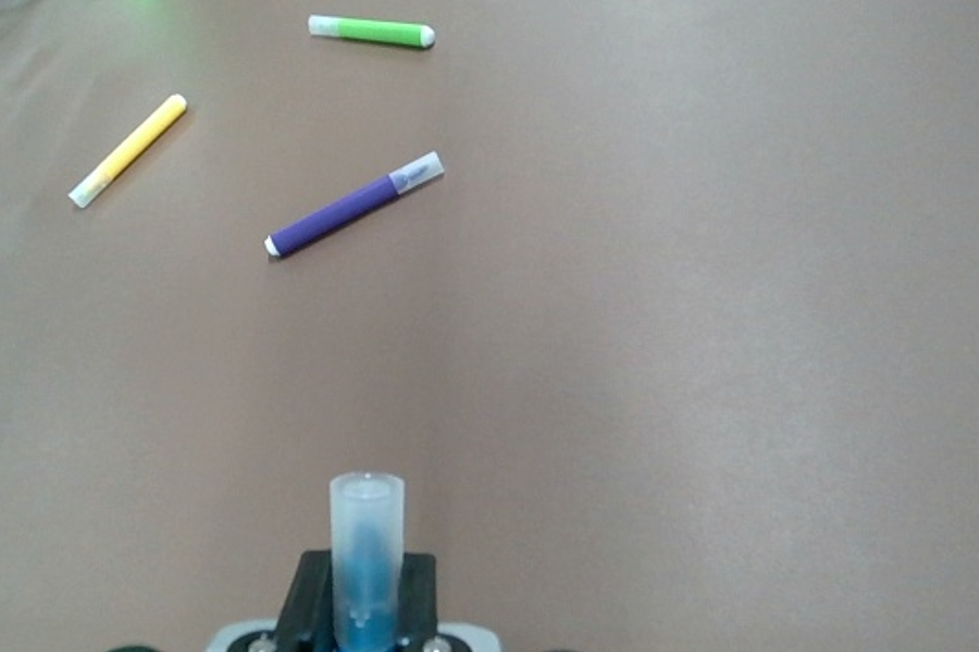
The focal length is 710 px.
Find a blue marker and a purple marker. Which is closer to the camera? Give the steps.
Blue marker: at (364, 498), depth ≈ 14.2 cm
Purple marker: at (421, 171), depth ≈ 48.2 cm
Compare the depths: 14.2 < 48.2
Answer: blue marker
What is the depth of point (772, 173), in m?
0.401
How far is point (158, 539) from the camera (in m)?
0.396
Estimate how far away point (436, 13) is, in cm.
59.5
